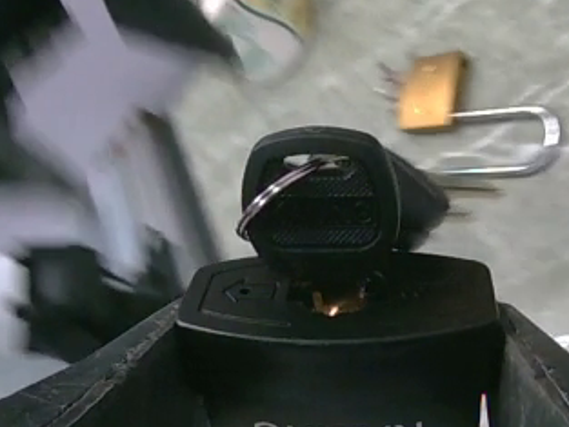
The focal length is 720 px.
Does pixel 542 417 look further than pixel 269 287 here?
No

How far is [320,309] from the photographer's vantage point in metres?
0.127

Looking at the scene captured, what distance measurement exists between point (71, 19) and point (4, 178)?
0.102 metres

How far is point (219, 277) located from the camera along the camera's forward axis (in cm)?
14.5

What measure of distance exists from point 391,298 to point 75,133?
0.766 meters

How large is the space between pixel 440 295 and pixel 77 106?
0.746 m

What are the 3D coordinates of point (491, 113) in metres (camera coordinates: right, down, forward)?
(0.138, -0.067, 0.465)

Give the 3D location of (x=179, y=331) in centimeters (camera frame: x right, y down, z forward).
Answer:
(-1.9, 2.1, 13.2)

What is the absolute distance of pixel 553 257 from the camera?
15.98 inches

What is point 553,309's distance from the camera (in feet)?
1.298

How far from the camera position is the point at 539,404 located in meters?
0.098

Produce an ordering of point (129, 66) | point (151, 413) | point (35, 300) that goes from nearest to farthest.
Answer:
1. point (151, 413)
2. point (35, 300)
3. point (129, 66)

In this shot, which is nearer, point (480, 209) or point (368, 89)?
point (480, 209)

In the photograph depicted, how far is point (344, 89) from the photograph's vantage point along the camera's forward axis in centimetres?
59.6

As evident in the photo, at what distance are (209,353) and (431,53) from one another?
17.66 inches

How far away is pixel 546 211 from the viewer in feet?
1.372

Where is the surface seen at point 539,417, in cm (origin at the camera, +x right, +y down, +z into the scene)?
(3.6, 2.9, 9.8)

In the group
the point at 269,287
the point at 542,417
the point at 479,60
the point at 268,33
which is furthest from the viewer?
the point at 268,33

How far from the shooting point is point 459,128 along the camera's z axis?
19.28 inches

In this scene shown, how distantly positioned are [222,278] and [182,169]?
0.617 m

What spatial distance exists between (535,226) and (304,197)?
33.0 cm

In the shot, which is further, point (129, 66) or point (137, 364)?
point (129, 66)

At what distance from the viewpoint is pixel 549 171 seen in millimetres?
425
